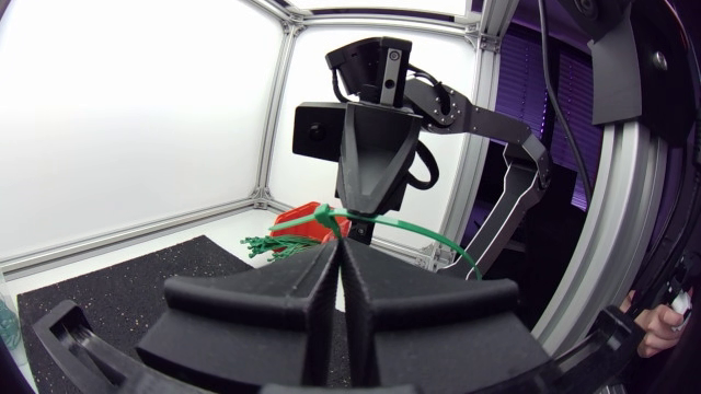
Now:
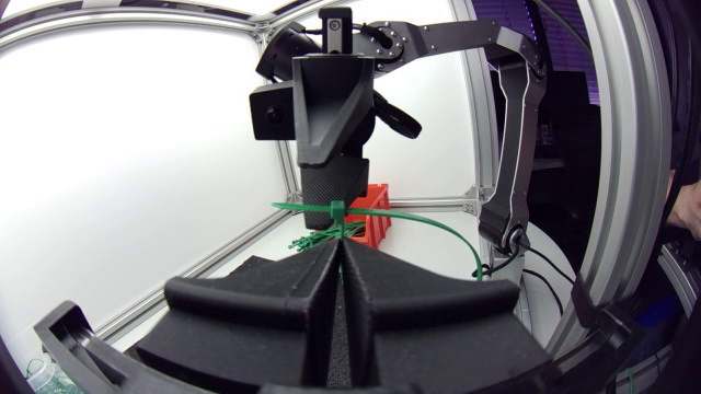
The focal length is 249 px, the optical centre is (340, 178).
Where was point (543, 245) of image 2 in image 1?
hidden
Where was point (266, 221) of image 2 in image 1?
[222, 207]
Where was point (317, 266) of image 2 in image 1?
on the gripper
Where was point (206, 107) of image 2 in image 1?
[212, 76]
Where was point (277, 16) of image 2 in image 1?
[313, 16]
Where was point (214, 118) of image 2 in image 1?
[215, 90]
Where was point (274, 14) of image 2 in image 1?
[311, 13]
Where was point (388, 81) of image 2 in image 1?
hidden
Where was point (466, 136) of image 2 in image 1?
[442, 196]
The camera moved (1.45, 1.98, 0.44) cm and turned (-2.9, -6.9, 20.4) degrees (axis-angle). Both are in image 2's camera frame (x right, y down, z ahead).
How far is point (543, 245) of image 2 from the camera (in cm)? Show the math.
Match in image 1: hidden, so can't triangulate
Estimated depth: about 42.6 cm
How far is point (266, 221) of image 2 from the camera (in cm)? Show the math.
Match in image 1: (222, 207)
Lens distortion: too large to triangulate
Estimated depth: about 85.8 cm
